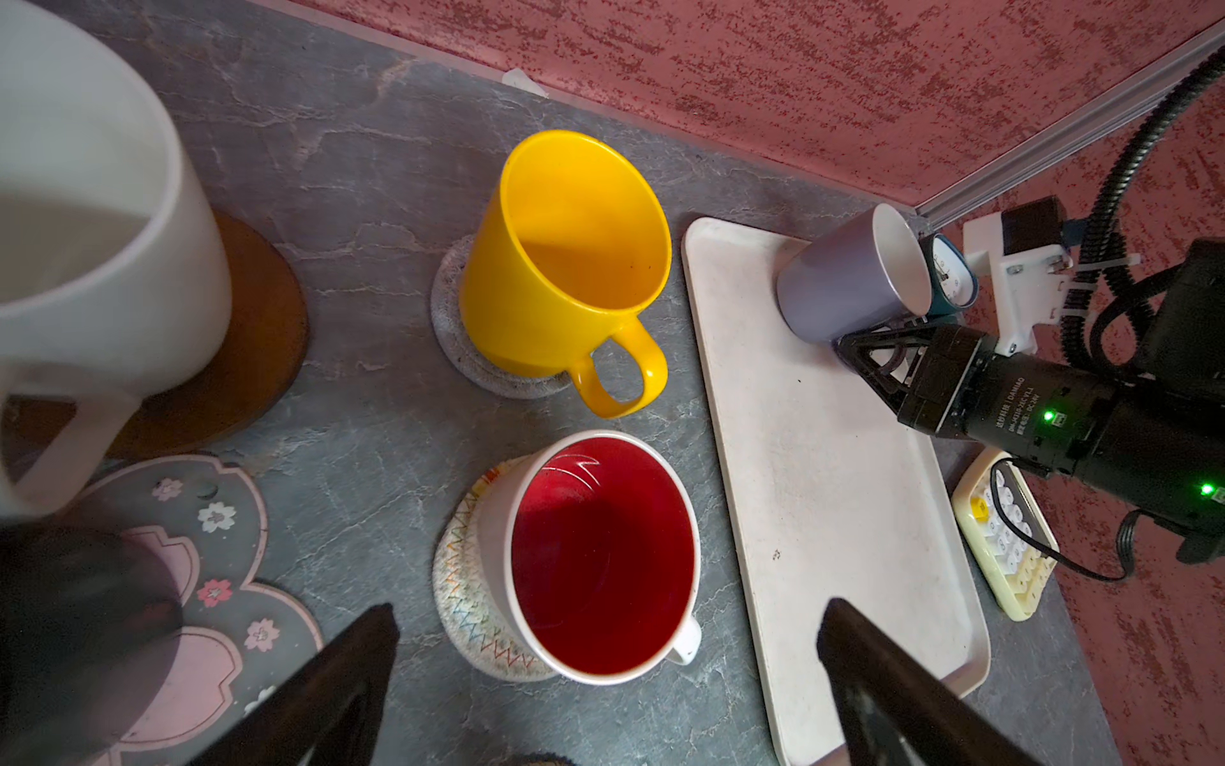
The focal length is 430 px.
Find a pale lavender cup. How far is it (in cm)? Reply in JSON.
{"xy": [855, 278], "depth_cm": 32.8}
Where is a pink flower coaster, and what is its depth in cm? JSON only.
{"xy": [219, 530], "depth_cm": 17.8}
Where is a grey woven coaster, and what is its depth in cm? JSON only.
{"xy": [450, 332], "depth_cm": 24.2}
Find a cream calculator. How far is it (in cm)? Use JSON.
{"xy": [1000, 530], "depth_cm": 42.5}
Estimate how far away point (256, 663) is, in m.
0.173
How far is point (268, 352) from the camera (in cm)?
19.6
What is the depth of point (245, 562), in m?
0.180
